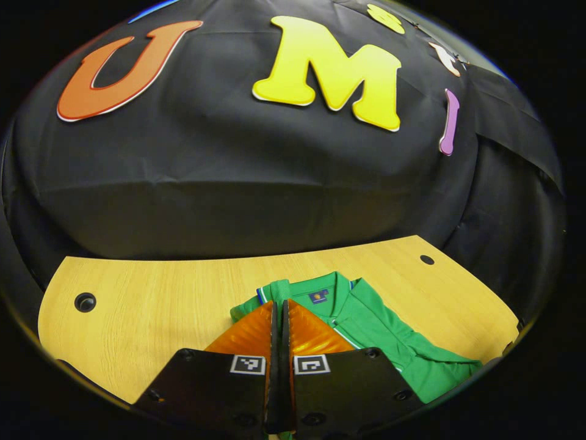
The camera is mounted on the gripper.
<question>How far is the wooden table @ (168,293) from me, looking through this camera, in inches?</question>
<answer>10 inches</answer>
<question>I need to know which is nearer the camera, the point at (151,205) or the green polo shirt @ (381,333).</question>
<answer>The green polo shirt @ (381,333)</answer>
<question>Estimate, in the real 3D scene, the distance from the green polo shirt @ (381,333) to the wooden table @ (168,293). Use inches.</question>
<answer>14 inches</answer>
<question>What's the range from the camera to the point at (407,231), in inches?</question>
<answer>23 inches</answer>
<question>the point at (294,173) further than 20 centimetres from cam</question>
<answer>Yes</answer>
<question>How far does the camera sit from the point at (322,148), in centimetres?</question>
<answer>33 centimetres</answer>
